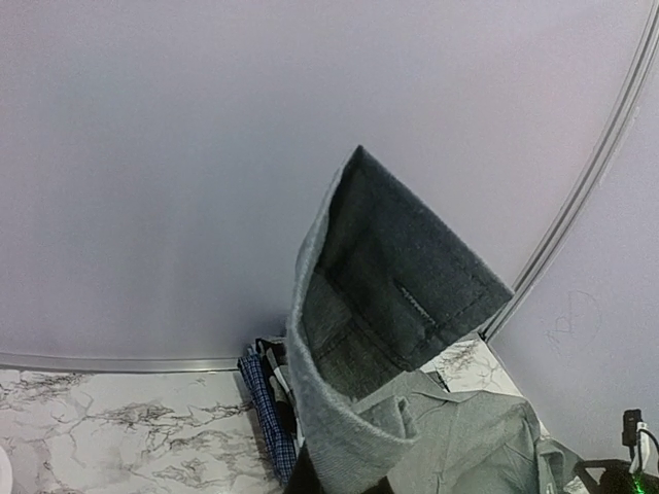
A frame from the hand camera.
What's the camera's distance to the point at (x=457, y=126)?
41.9 cm.
What's the camera's distance to the point at (x=379, y=467)?
6.5 cm.
What's the camera's distance to the point at (x=569, y=270)?
62.4 cm.
What's the camera's distance to the point at (x=534, y=240)?
65.4 cm.
What's the camera's distance to the point at (x=237, y=428)?
43.3 cm.
What's the camera's distance to the point at (x=70, y=233)?
31.8 cm.
Give me the depth of the point at (x=410, y=153).
Depth: 42.2 cm.
